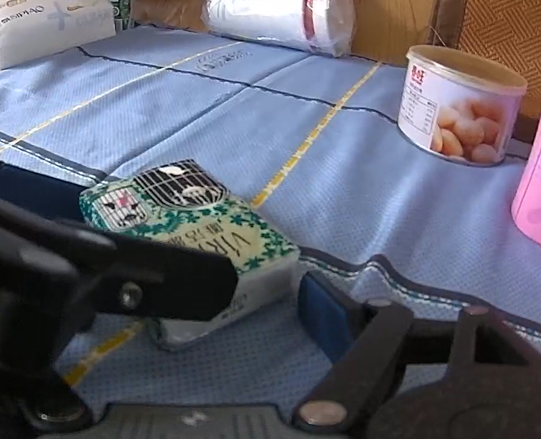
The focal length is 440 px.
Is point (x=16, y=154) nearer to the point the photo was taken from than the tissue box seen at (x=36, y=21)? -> Yes
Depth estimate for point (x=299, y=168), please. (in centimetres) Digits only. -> 23.1
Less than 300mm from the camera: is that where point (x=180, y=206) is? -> Yes
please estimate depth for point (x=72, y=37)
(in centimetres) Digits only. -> 38.1
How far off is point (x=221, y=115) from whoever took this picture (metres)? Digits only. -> 0.278
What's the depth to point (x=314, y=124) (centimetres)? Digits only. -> 27.7
